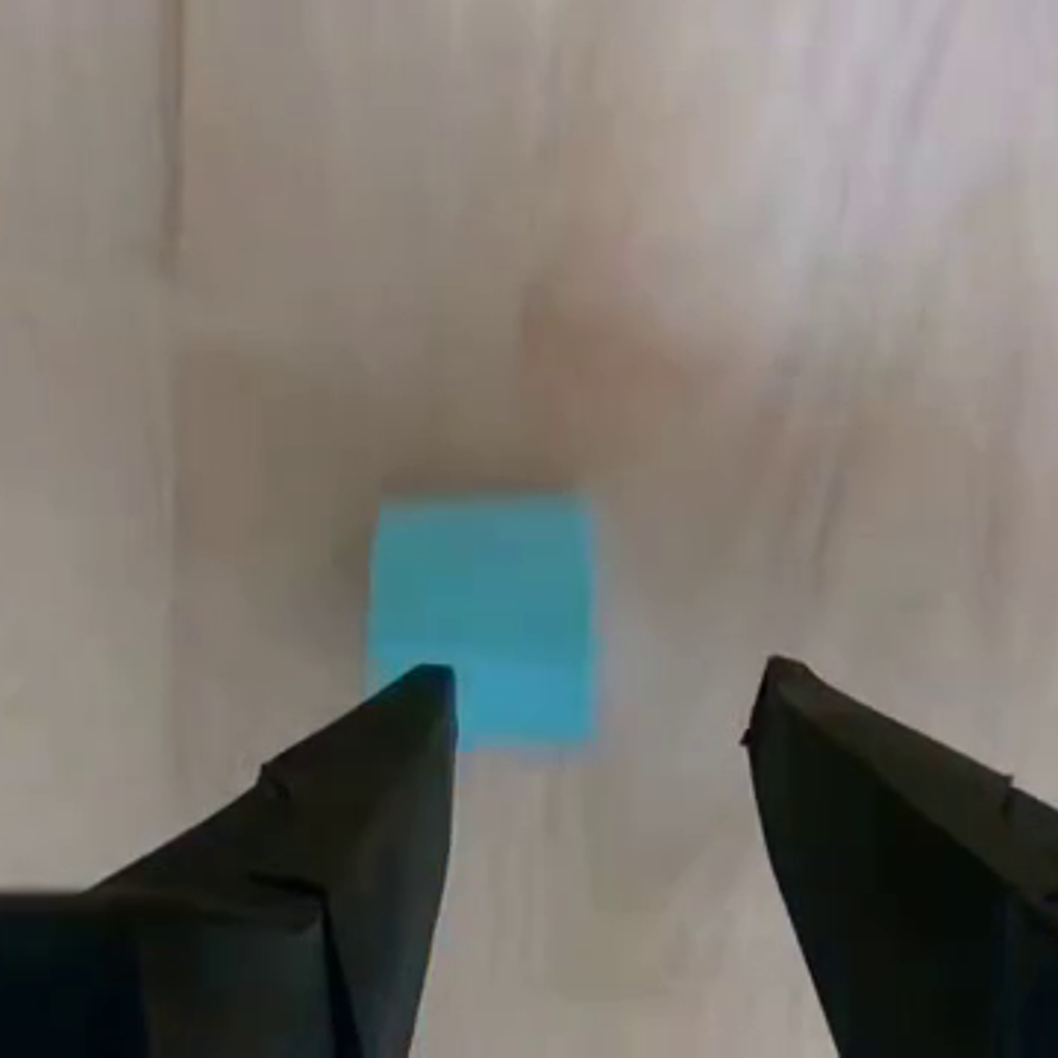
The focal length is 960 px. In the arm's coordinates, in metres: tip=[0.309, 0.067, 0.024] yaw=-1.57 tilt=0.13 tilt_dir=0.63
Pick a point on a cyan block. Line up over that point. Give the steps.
Cyan block: pixel (483, 615)
Where the gripper would land: (617, 608)
Gap right in the image ~ -0.017 m
Gap up in the image ~ 0.006 m
Image right, in the arm's axes = (cos(yaw), sin(yaw)) = (cos(-1.57), sin(-1.57)) = (0.001, -1.000)
Image up, in the arm's axes = (-sin(yaw), cos(yaw)) = (1.000, 0.001)
Move = gap right * image right + gap up * image up = -0.017 * (0.001, -1.000) + 0.006 * (1.000, 0.001) = (0.006, 0.017) m
Target = tip + move = (0.309, 0.067) + (0.006, 0.017) = (0.315, 0.084) m
Distance to move = sqrt(0.006**2 + 0.017**2) = 0.018 m
Lined up before the move (within 0.02 m)? 0.018 < 0.02, so yes
